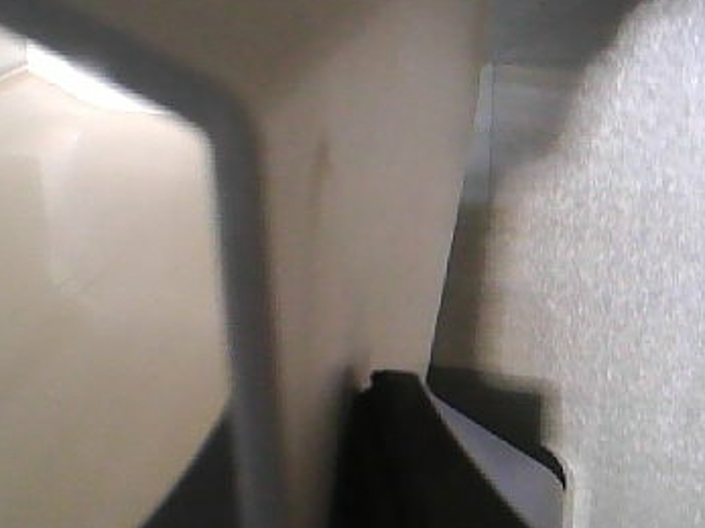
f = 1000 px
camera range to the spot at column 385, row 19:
12.3 cm
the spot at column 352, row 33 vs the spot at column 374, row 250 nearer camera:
the spot at column 352, row 33
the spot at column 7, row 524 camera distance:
29.2 cm
